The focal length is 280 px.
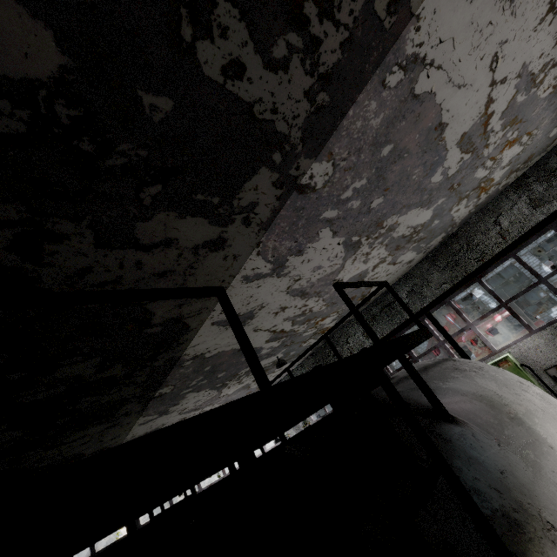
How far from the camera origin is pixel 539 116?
6.85 metres

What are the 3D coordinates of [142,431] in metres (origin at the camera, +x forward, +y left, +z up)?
(11.76, 5.75, -6.45)

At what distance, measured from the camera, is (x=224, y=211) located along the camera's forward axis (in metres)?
4.36

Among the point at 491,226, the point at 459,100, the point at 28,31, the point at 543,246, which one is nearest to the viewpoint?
the point at 28,31

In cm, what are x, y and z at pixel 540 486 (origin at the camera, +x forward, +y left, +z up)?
(250, -235, -187)

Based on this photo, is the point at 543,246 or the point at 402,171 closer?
the point at 402,171

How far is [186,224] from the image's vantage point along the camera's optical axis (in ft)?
13.8

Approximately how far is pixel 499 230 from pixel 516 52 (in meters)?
6.77

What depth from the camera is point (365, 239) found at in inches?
300

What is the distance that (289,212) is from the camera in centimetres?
514

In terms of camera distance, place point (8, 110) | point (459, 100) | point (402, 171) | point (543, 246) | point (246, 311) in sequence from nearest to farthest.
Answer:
1. point (8, 110)
2. point (459, 100)
3. point (402, 171)
4. point (246, 311)
5. point (543, 246)

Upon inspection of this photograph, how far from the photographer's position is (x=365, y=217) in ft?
21.8

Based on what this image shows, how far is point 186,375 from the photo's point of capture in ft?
30.0

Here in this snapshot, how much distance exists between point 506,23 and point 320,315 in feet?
29.1

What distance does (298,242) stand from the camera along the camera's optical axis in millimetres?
6070

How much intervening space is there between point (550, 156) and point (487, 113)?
219 inches

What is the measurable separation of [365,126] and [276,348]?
9.19m

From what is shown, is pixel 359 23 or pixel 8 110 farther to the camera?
pixel 359 23

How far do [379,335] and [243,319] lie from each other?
7903 millimetres

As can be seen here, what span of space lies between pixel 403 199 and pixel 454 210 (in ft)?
11.5

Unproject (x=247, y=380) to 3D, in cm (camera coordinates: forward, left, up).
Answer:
(1372, 152, -504)

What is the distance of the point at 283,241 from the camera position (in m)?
5.77

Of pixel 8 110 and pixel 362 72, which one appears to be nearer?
pixel 8 110
